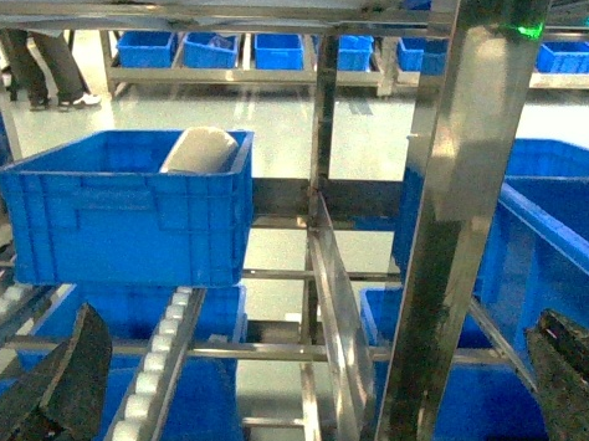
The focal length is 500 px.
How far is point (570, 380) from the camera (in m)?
0.084
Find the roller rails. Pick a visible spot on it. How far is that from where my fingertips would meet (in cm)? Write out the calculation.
Where the fingertips would meet: pixel (321, 334), depth ≈ 10.0 cm
Roller rails: pixel (157, 367), depth ≈ 54.1 cm
Forward = object depth - fingertip depth = 54.1 - 10.0 = 44.1 cm
Right of the fingertips ≈ -13.9 cm
Down from the fingertips ≈ 13.5 cm
Total distance = sqrt(forward^2 + right^2 + down^2) = sqrt(44.1^2 + (-13.9)^2 + 13.5^2) = 48.2 cm
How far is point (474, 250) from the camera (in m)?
0.259
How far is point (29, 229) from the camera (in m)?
0.667
